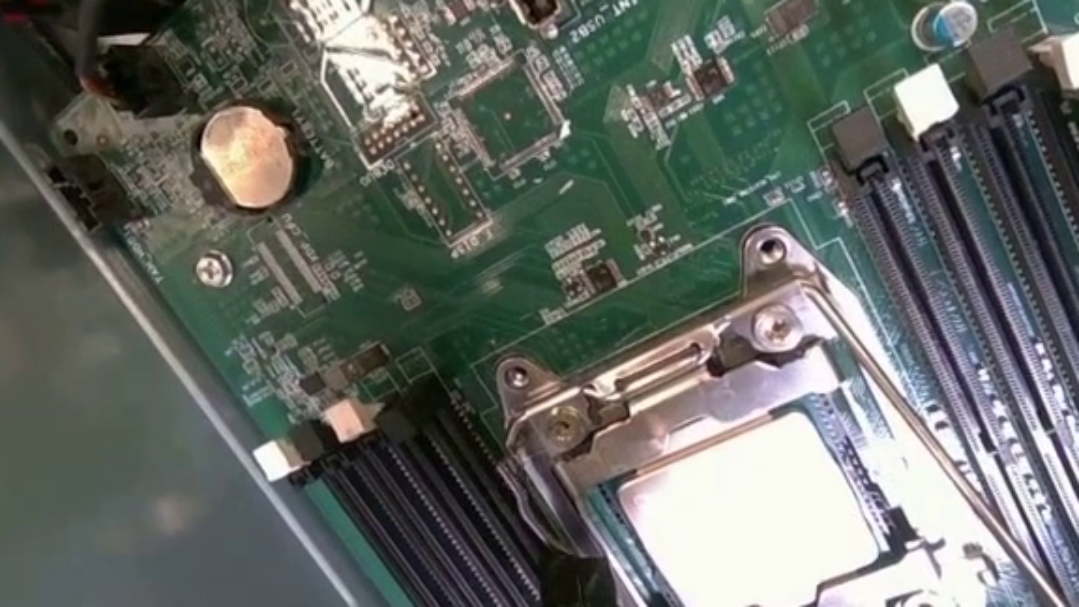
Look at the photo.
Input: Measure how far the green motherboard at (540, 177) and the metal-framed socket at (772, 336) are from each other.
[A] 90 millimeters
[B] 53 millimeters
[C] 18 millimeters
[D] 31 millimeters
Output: B
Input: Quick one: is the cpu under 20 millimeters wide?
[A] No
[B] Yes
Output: A
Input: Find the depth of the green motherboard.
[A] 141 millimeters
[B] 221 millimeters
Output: A
